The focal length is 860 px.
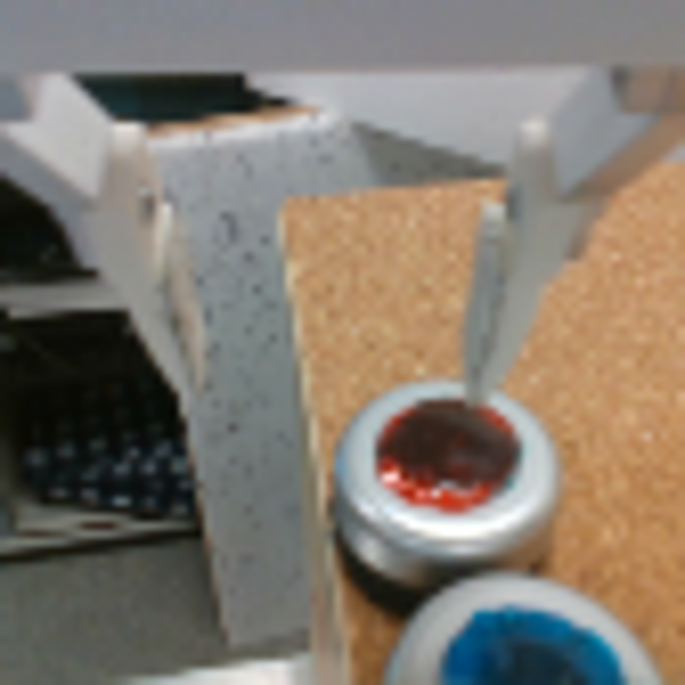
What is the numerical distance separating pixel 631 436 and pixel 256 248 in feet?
2.858

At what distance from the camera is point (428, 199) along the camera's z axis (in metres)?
0.422

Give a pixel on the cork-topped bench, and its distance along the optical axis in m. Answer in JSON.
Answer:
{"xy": [411, 265], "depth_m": 0.384}

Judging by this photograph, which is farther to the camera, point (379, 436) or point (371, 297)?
point (371, 297)

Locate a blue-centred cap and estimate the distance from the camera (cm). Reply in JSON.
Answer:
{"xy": [542, 648], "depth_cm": 20.1}

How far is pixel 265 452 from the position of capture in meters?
1.353

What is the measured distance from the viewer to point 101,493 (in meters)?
1.721

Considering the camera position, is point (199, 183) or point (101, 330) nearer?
point (199, 183)

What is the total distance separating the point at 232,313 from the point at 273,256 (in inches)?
4.02

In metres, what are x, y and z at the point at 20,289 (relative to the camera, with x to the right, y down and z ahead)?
(-0.568, -0.094, 1.487)

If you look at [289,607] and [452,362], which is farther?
[289,607]

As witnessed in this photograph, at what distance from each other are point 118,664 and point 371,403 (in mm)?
1503

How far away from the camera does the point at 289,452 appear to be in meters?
1.367

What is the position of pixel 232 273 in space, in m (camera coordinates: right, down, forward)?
(-0.157, -0.094, 1.143)

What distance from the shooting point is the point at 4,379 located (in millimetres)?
1789

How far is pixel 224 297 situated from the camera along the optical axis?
116.3 centimetres

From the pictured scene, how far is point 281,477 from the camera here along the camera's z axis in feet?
4.577

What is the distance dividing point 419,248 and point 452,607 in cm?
20.9

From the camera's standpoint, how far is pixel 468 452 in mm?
248

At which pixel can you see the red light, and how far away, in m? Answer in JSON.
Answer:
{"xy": [436, 477], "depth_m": 0.243}
